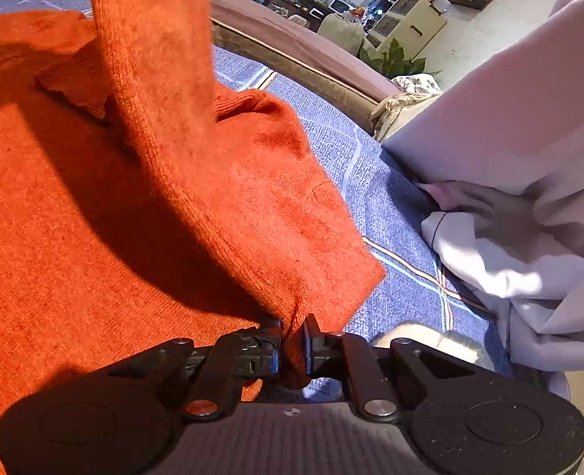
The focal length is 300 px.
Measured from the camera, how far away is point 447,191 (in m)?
0.355

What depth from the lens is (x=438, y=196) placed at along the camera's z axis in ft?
1.212

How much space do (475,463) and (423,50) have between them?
7.642 ft

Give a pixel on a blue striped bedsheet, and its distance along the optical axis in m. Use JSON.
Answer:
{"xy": [391, 219], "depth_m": 0.327}

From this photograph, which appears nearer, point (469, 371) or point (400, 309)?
point (469, 371)

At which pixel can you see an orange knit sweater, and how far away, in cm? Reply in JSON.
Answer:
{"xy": [69, 231], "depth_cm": 12.9}

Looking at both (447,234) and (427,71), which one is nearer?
(447,234)

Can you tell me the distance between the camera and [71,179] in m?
0.141

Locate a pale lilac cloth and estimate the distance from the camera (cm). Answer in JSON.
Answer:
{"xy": [517, 150], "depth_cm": 24.0}

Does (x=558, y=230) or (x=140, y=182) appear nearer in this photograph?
(x=140, y=182)

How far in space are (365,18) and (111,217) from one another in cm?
384.9

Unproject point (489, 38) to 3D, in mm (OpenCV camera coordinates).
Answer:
(1116, -1151, 1179)

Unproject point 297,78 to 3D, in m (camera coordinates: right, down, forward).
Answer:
(0.014, -0.420, 0.729)

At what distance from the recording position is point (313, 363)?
9.2 cm

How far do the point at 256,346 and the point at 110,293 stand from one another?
0.087m

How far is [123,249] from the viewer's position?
5.73 inches

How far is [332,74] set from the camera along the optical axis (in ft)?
2.491

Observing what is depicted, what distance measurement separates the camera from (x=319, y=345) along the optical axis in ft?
0.322

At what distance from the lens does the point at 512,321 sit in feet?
1.065

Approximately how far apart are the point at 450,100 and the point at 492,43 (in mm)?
1609
